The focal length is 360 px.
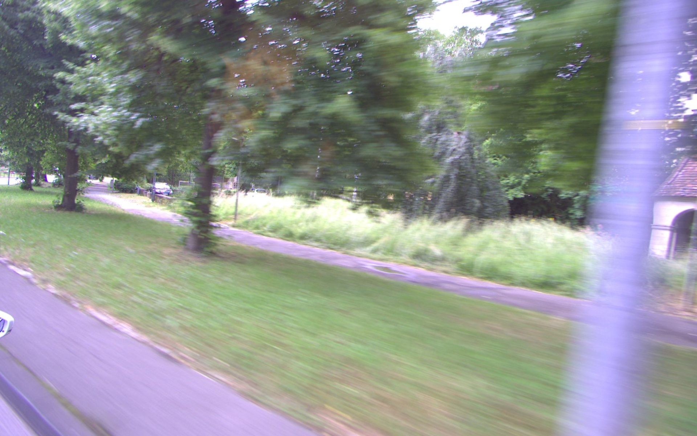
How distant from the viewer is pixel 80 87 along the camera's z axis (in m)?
8.45

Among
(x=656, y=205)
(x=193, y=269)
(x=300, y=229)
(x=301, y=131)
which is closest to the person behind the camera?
(x=656, y=205)

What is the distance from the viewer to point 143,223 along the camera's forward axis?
13.3 metres

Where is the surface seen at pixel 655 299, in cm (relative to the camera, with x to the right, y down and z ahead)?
(158, 36, 186)

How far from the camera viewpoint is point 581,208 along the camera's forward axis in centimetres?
2277

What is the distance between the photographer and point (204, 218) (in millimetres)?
7504

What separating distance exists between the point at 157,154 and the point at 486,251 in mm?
9874

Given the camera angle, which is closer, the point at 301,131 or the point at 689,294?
the point at 301,131

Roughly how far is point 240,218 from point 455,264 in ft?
34.2

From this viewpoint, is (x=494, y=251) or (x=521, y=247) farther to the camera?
(x=521, y=247)

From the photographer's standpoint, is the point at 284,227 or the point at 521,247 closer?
the point at 521,247

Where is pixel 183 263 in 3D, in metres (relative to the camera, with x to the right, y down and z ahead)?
(-3.22, 0.67, 6.92)

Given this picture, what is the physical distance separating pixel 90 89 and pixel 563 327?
10.6 meters

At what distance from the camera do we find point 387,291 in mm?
6153

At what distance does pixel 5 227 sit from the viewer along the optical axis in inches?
329

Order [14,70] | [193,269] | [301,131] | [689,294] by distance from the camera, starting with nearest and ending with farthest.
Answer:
1. [301,131]
2. [193,269]
3. [689,294]
4. [14,70]

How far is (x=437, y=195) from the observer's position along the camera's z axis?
17764 millimetres

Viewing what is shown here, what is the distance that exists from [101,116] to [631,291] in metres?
9.30

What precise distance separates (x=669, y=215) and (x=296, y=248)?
36.2ft

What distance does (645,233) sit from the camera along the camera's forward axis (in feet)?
6.16

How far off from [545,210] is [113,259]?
26.9 meters

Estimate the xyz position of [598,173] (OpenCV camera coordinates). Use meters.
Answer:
(3.99, -0.85, 5.76)

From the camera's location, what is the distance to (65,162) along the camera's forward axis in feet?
52.2
